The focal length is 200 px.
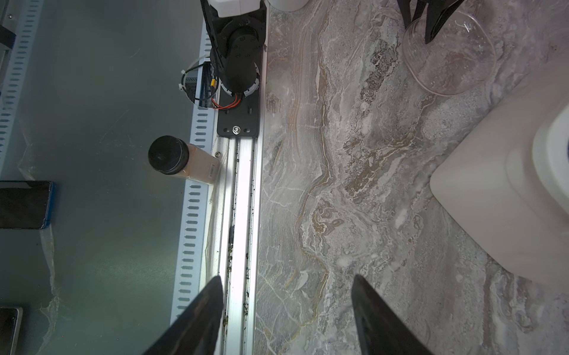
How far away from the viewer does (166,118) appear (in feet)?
1.17

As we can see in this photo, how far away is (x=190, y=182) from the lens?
338 mm

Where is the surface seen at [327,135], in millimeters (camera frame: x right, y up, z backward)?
(71, 59, -343)

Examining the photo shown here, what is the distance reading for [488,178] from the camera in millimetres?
216

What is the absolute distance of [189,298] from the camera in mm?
309

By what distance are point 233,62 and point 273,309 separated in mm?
338

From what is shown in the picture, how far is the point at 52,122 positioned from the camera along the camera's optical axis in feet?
1.19

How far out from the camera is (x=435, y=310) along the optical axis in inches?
11.64

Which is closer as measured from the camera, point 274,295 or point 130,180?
point 274,295

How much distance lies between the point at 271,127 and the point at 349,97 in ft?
0.48

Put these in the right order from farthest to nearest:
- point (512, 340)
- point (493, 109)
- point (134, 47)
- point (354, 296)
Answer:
point (134, 47)
point (493, 109)
point (512, 340)
point (354, 296)

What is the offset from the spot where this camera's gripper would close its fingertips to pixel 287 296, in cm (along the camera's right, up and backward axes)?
(0.3, -12.8, -21.2)

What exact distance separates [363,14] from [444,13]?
5.22 inches

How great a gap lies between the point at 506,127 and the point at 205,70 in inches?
17.44

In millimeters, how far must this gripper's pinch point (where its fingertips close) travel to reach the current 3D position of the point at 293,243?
231

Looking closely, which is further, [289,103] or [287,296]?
[289,103]

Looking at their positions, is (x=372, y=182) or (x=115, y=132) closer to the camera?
(x=372, y=182)

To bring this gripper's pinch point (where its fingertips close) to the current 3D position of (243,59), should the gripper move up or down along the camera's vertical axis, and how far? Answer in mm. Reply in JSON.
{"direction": "up", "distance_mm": 191}

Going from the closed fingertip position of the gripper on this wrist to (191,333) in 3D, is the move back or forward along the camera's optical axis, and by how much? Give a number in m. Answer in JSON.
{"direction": "back", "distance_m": 0.030}

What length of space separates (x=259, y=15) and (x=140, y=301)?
16.34 inches

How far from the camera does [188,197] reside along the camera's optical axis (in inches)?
13.16

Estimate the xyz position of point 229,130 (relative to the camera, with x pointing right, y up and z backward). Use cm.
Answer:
(-9.7, 6.7, -34.1)

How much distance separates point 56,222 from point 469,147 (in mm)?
653

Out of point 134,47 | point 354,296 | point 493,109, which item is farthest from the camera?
point 134,47

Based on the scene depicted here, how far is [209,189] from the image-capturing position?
0.34 m

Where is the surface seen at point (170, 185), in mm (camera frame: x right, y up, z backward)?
(-196, -20, -338)

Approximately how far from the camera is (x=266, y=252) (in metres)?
0.32
